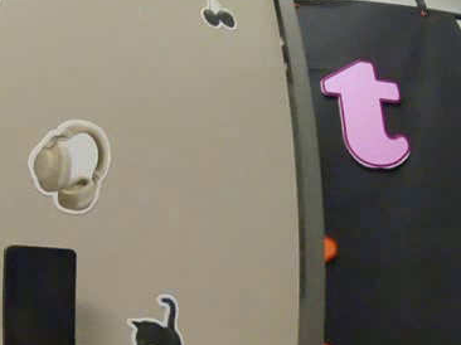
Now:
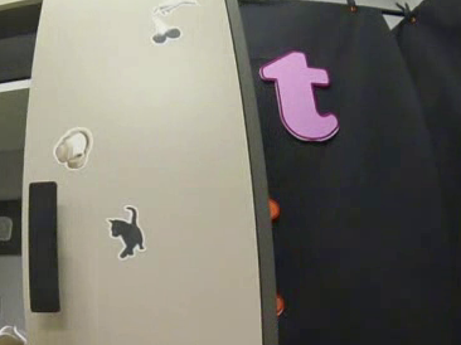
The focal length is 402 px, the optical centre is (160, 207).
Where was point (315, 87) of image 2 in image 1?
[384, 104]
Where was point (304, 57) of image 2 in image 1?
[371, 68]
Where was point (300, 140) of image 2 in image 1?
[366, 167]
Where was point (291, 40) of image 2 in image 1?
[356, 48]
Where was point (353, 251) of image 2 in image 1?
[416, 298]
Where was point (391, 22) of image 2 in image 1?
out of view
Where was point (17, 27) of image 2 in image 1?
hidden
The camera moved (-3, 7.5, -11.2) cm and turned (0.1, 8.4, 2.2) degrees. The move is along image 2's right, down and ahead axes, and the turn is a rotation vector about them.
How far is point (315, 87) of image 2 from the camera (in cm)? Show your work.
Match in image 1: (384, 104)
Lens distortion: too large to triangulate
Depth by eye ≈ 97.4 cm
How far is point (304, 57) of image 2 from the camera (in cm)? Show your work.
Match in image 1: (371, 68)
Lens distortion: too large to triangulate
Depth by eye ≈ 99.3 cm
